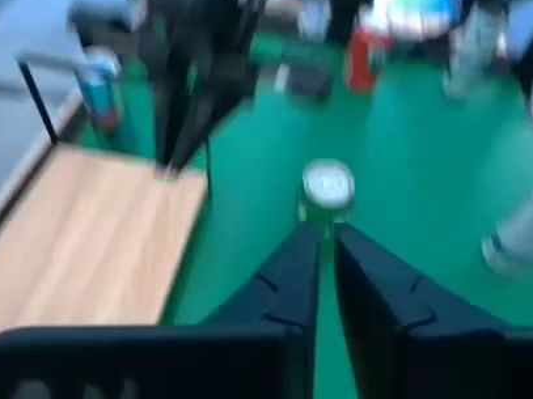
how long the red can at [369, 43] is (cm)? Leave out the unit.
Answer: 12.0
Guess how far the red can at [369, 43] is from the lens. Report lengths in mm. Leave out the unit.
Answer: 668
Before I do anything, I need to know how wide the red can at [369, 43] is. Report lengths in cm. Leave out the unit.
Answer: 6.7
